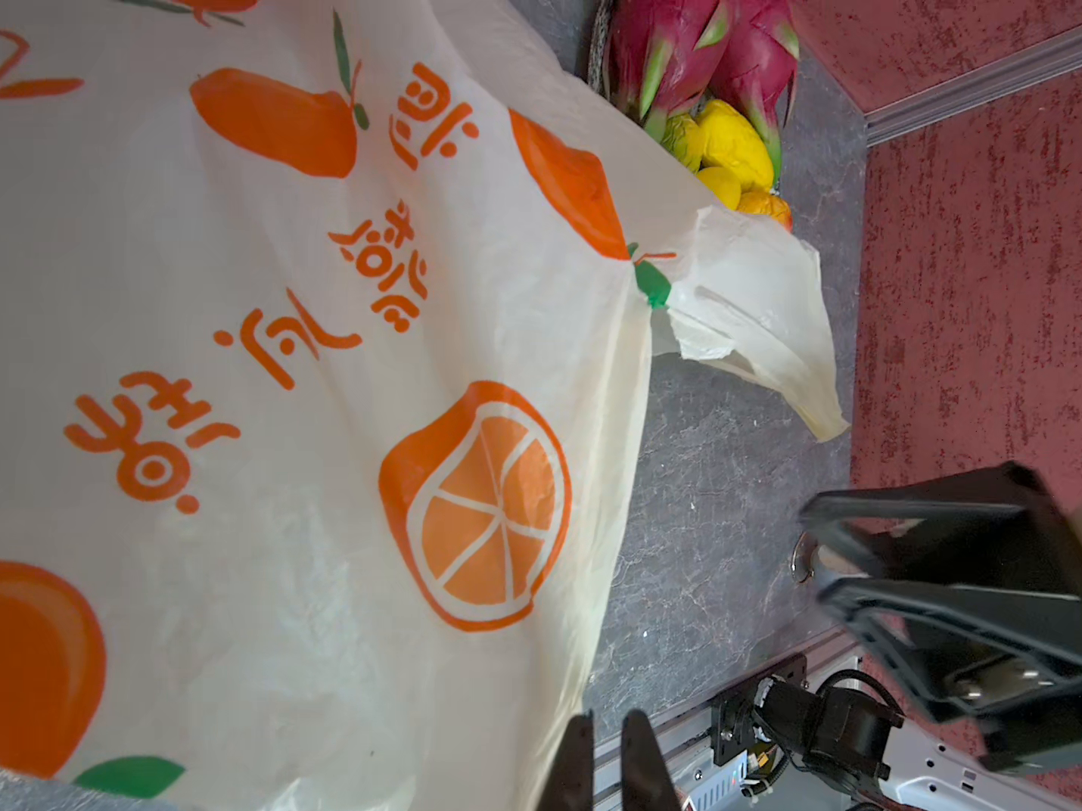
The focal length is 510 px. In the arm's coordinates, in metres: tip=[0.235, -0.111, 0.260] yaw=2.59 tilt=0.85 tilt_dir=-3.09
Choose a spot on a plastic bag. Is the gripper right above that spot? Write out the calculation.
Plastic bag: at (268, 304)
Spot straight below the gripper: (294, 540)
Gap right in the image ~ -0.039 m
Gap up in the image ~ 0.084 m
Image right, in the arm's axes = (cos(yaw), sin(yaw)) = (cos(2.59), sin(2.59)) = (-0.852, 0.524)
Image up, in the arm's axes = (-sin(yaw), cos(yaw)) = (-0.524, -0.852)
Move = gap right * image right + gap up * image up = -0.039 * (-0.852, 0.524) + 0.084 * (-0.524, -0.852) = (-0.011, -0.092) m
New position = tip + move = (0.235, -0.111) + (-0.011, -0.092) = (0.224, -0.203) m
Distance to move = sqrt((-0.011)**2 + (-0.092)**2) = 0.093 m
Lined up (within 0.02 m)? 0.093 >= 0.02, so no
